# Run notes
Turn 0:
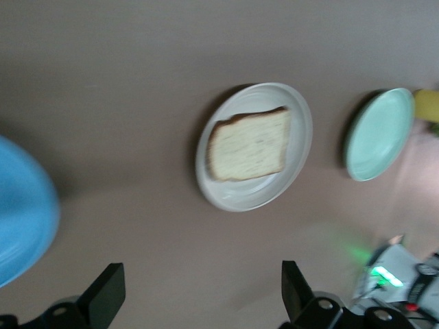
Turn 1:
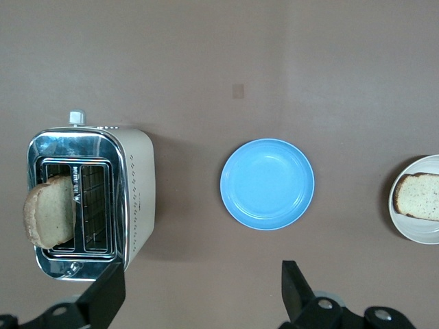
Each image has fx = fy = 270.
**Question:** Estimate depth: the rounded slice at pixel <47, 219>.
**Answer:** 383 millimetres

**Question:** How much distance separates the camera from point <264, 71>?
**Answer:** 547 millimetres

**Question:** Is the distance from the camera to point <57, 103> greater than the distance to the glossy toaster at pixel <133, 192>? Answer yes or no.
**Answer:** yes

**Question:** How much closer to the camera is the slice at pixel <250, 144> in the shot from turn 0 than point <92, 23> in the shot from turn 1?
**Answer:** 148 millimetres

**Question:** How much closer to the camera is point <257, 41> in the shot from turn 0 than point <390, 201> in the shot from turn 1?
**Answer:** 218 millimetres

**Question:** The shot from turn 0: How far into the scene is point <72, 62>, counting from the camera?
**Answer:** 258 millimetres

